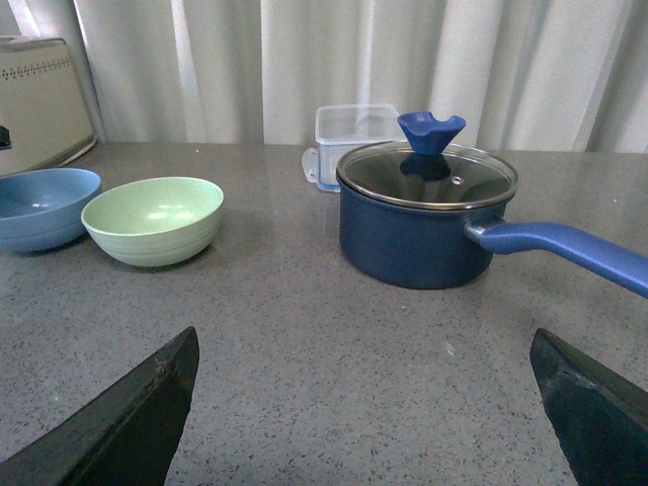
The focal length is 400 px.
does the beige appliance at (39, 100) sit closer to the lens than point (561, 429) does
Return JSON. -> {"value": false}
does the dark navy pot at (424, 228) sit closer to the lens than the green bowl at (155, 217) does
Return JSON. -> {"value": true}
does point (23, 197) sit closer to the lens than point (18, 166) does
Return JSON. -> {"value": true}
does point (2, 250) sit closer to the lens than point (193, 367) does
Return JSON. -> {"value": false}
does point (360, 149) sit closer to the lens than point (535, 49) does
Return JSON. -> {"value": true}
